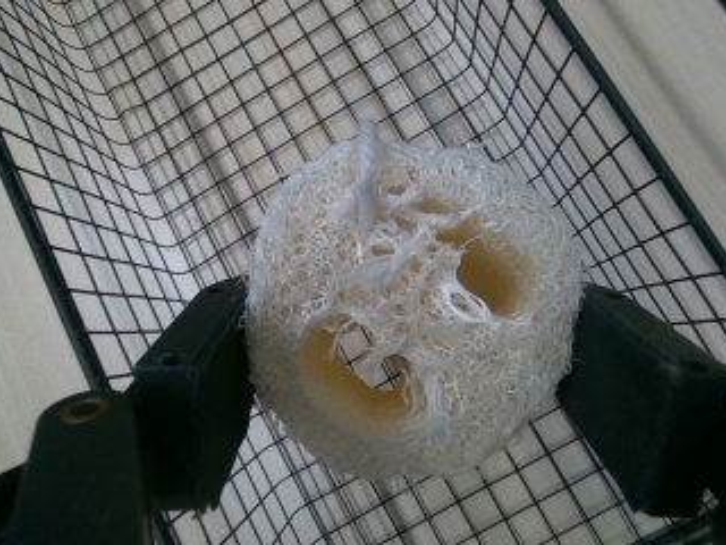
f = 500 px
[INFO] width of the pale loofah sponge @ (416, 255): 5.5 centimeters
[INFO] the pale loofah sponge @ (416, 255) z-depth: 7.4 centimeters
